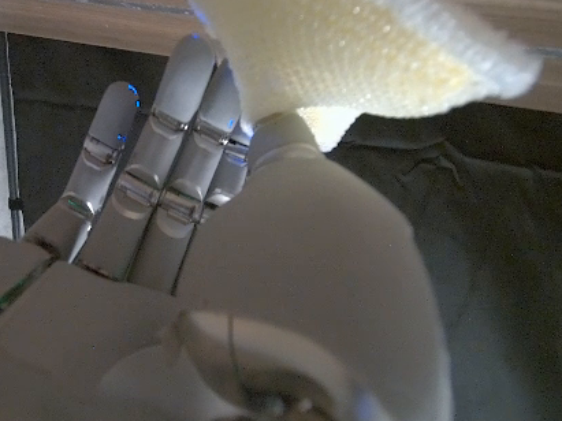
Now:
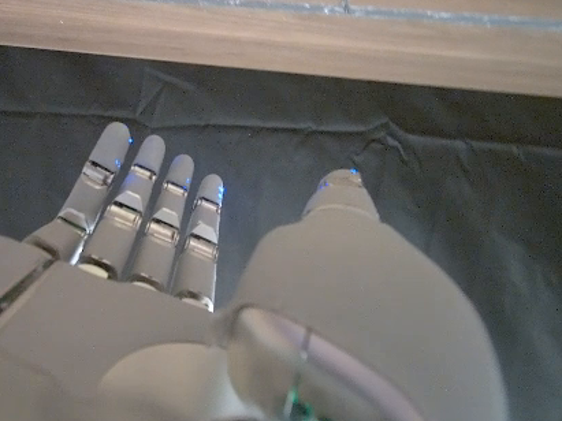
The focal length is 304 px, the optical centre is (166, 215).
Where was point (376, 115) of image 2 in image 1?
[431, 133]
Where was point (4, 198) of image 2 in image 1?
[42, 185]
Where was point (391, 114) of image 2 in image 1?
[448, 133]
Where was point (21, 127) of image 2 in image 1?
[61, 118]
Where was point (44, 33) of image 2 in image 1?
[89, 32]
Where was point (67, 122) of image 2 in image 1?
hidden
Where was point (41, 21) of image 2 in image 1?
[87, 23]
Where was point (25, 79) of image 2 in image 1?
[68, 72]
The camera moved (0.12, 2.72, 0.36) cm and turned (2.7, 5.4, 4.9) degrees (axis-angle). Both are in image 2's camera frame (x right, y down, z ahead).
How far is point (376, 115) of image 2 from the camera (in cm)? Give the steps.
In image 1: (431, 133)
Lens distortion: small, but non-square pixels can throw off triangulation
Depth by eye ~ 48.8 cm
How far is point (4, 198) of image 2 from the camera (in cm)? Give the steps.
In image 1: (42, 185)
Lens distortion: small
Corrected for the turn = (42, 185) rotated by (-2.7, -5.4, -4.9) degrees = (6, 211)
Parallax in y = 211 - 198 = 13 px
Pixels from centre = 211 - 215 = -4 px
Depth = (focal length * move down - pixels from centre * move ahead) / parallax = (304 * 2.72 - (-4) * 0.36) / 13 = (826.88 - (-1.44)) / 13 = 828.32 / 13 = 63.7 cm
